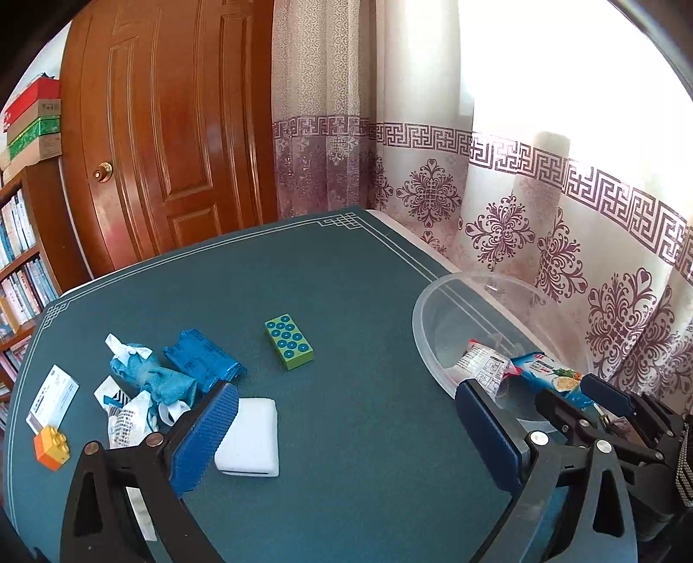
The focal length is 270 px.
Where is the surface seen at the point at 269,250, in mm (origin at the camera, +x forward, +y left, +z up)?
(401, 124, 83)

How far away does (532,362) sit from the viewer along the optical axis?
0.696 feet

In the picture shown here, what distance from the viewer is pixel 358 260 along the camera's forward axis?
1.254ft

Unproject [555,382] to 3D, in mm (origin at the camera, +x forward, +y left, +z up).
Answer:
(172, -177, -68)

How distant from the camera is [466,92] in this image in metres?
0.314

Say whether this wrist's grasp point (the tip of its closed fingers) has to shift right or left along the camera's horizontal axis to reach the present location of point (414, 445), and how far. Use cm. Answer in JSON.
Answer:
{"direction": "right", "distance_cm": 5.2}

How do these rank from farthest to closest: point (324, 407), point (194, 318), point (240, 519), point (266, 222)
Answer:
point (266, 222) > point (194, 318) > point (324, 407) > point (240, 519)

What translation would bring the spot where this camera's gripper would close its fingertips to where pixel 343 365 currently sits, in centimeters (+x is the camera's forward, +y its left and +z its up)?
(11.3, 0.4, -2.3)

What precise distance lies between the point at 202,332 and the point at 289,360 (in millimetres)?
120

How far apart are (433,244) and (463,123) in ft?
0.855

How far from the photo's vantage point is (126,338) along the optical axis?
251mm

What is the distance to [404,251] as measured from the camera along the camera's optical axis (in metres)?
0.406

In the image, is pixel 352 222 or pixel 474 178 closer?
pixel 474 178

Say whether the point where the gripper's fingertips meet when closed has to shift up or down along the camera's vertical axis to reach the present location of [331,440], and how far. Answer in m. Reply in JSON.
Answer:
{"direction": "down", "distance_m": 0.071}

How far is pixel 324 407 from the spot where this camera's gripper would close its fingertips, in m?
0.097

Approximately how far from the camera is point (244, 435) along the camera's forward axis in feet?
0.531

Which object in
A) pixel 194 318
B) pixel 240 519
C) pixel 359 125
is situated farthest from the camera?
pixel 359 125

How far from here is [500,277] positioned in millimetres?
308

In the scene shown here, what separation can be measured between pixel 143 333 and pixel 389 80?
565 mm

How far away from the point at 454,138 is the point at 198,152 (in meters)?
0.764

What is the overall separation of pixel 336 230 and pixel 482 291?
0.266 meters

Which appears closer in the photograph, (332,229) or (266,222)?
(332,229)

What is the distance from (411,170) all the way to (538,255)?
26.8cm

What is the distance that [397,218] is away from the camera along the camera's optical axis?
19.95 inches

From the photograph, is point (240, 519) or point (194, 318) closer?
point (240, 519)

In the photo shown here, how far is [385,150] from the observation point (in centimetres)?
44.7

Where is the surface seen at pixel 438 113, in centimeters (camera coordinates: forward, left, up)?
(36.6, -15.9, 33.7)
